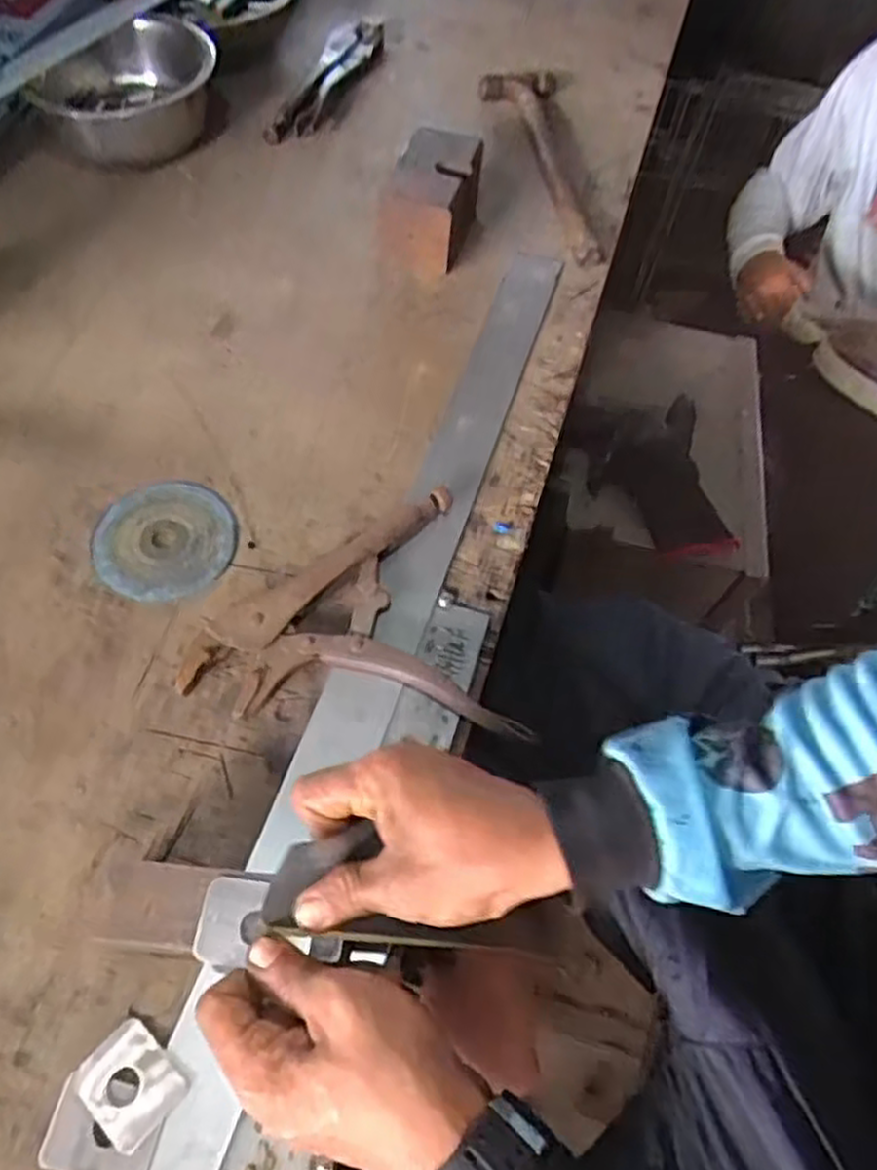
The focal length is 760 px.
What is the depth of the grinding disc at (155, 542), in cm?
51.9
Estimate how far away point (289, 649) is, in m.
0.47
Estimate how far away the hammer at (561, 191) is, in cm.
72.6
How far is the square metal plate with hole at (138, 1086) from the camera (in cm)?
36.3
